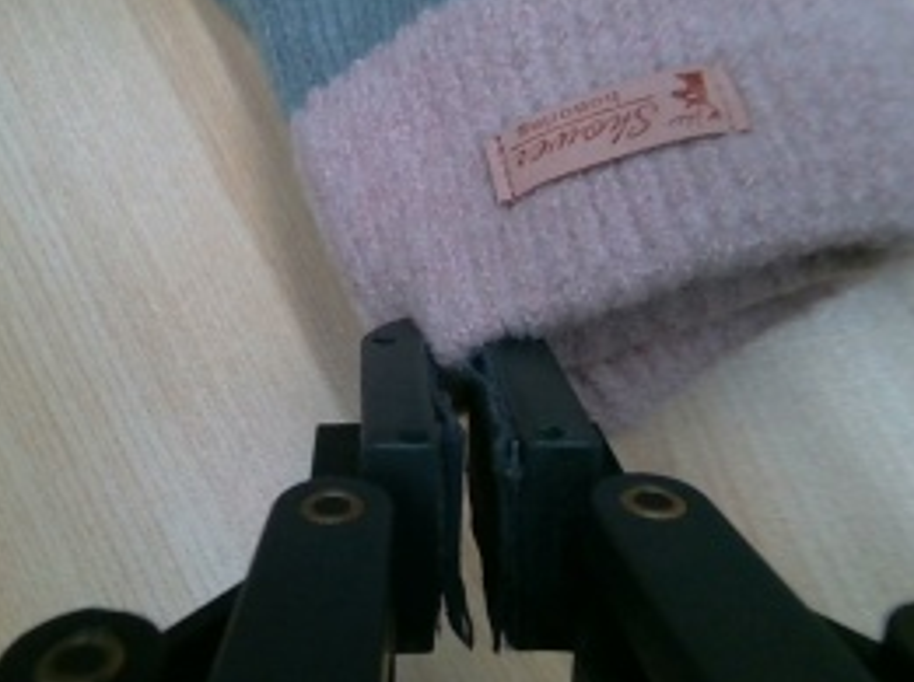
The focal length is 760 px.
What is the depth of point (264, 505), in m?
0.13
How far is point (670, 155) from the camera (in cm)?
9.8
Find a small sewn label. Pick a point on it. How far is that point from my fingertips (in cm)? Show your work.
Where the fingertips would meet: at (444, 372), depth ≈ 11.2 cm
Small sewn label: at (614, 131), depth ≈ 10.0 cm
Forward = object depth - fingertip depth = 10.0 - 11.2 = -1.2 cm
Right of the fingertips ≈ 2.1 cm
Down from the fingertips ≈ -3.2 cm
Total distance = √(forward² + right² + down²) = √((-1.2)² + 2.1² + (-3.2)²) = 4.0 cm
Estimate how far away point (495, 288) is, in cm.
8.8
